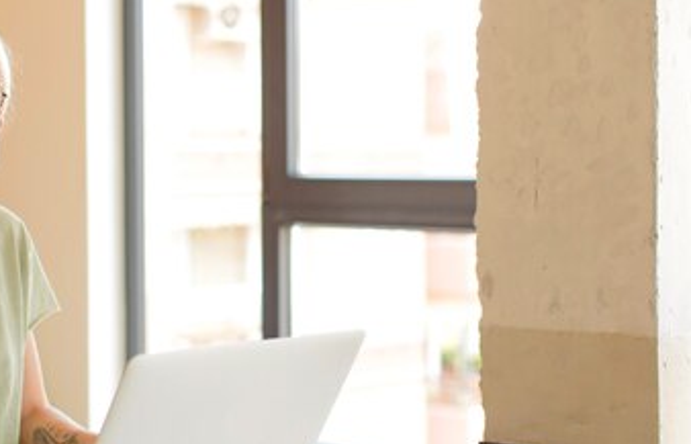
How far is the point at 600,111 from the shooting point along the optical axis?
252 cm

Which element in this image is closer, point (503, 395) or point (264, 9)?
point (503, 395)

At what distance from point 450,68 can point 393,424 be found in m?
1.26

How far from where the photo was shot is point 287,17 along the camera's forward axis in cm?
393

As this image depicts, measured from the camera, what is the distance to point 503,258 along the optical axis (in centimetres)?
267

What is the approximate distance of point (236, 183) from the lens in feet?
14.1

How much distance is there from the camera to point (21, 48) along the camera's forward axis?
170 inches

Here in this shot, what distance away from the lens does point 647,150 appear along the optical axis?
8.12 feet

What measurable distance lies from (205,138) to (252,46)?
320mm

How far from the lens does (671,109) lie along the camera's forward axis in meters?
2.49

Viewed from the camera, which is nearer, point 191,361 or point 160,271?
point 191,361

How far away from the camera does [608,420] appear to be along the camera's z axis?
2.54m

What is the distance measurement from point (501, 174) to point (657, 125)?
299mm

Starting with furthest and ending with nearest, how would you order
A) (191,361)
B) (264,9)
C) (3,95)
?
(264,9)
(3,95)
(191,361)

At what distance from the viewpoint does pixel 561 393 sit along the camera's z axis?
102 inches

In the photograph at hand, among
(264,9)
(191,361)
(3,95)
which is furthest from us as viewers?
(264,9)

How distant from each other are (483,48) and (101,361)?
185 centimetres

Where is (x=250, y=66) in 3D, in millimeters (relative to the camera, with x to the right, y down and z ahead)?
(-242, -396, 4185)

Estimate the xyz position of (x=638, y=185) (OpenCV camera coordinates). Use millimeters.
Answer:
(436, -55, 2490)

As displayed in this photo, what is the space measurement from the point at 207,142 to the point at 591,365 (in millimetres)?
1985

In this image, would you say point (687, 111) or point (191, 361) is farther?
point (687, 111)

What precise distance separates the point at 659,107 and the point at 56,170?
2.15m

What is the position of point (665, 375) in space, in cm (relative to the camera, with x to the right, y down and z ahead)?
(47, 23, 249)
